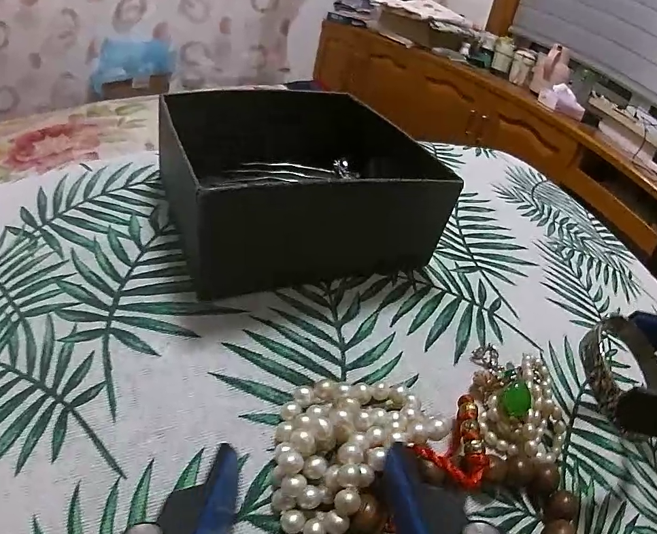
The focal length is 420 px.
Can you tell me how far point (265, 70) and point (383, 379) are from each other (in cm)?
217.2

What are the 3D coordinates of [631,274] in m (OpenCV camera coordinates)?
(0.281, -0.008, 0.317)

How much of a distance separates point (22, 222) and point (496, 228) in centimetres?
31.6

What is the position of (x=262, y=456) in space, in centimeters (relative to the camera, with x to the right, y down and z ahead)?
(-2.2, 6.3, 12.9)

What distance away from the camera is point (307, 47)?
6.863 feet

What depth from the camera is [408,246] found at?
21.1 centimetres

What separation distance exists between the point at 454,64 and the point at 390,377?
1.622 m

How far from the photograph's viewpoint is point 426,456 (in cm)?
12.3

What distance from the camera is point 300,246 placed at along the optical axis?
180mm

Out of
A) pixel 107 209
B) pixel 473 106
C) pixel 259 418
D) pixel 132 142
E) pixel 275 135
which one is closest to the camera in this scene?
pixel 259 418

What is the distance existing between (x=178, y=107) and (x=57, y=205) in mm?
93

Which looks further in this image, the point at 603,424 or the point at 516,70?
the point at 516,70

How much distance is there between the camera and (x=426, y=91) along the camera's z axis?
158.5 cm

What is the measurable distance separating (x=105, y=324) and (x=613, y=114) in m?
1.788

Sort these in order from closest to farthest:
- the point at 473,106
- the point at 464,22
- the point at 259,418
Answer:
1. the point at 259,418
2. the point at 473,106
3. the point at 464,22

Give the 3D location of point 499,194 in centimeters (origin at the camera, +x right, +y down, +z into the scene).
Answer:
(15.1, -6.9, 35.1)

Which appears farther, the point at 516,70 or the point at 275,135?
the point at 516,70

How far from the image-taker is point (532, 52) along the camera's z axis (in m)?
1.530

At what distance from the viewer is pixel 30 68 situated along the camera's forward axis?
1.376 m

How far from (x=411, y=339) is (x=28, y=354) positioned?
0.169 meters

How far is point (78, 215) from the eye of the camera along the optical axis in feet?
0.693

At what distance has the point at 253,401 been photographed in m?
0.145

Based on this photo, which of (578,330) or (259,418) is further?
(578,330)
